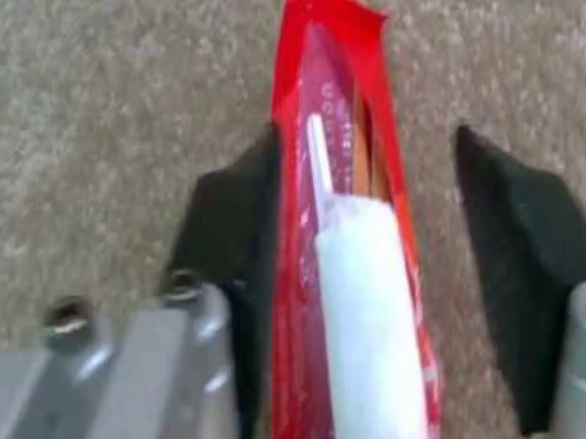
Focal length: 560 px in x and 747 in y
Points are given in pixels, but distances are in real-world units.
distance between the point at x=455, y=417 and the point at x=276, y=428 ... 2 inches
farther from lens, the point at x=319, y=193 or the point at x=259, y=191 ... The point at x=319, y=193
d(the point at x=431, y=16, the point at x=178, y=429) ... 6 inches
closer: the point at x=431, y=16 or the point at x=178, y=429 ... The point at x=178, y=429
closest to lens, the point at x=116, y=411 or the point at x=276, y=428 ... The point at x=116, y=411
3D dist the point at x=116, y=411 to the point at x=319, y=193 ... 4 inches
